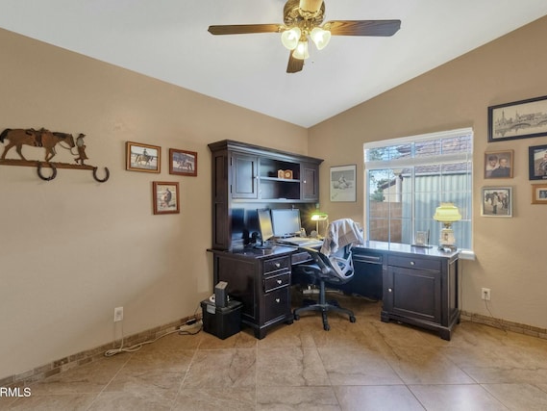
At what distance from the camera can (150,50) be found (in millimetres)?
2322

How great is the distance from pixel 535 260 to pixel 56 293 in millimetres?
4429

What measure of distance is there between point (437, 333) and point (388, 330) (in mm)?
462

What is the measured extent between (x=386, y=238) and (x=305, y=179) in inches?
56.0

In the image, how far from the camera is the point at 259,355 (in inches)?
94.0

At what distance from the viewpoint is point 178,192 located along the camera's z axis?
2.88 metres

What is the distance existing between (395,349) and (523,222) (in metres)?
1.87

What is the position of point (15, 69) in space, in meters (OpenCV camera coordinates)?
(-1.90, -1.00, 1.96)

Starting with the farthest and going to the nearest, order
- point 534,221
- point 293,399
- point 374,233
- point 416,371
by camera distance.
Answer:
point 374,233, point 534,221, point 416,371, point 293,399

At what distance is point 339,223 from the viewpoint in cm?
301

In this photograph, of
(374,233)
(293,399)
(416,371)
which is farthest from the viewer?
(374,233)

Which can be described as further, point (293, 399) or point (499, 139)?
point (499, 139)

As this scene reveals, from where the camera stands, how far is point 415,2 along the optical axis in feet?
7.35

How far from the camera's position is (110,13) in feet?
6.21

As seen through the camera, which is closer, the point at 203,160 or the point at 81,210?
the point at 81,210

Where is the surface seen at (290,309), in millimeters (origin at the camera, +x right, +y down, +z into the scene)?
(195, 1178, 3058)

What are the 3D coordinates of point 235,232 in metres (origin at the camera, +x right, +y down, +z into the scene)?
(-0.47, 0.33, 3.25)

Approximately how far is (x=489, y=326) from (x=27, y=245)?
4.42m

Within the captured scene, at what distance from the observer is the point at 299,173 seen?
3.95 metres

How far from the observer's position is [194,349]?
8.13ft

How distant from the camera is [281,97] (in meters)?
3.44

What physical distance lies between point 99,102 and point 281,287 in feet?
8.13

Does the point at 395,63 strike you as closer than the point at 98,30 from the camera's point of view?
No
